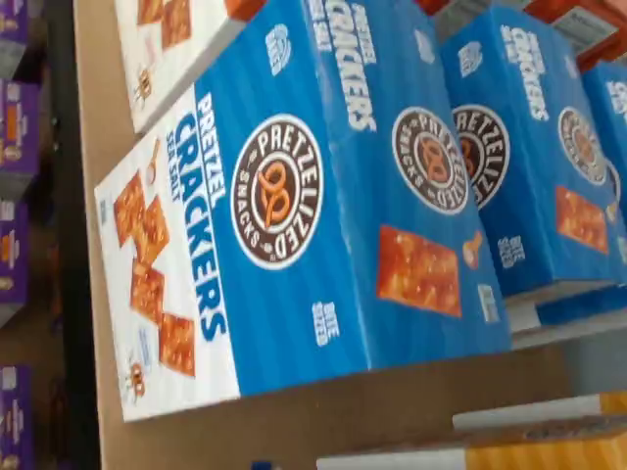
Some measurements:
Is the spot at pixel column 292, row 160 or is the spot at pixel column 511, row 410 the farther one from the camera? The spot at pixel column 511, row 410
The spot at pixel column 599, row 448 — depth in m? Approximately 0.242m
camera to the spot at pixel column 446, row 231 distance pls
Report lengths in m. Approximately 0.205m
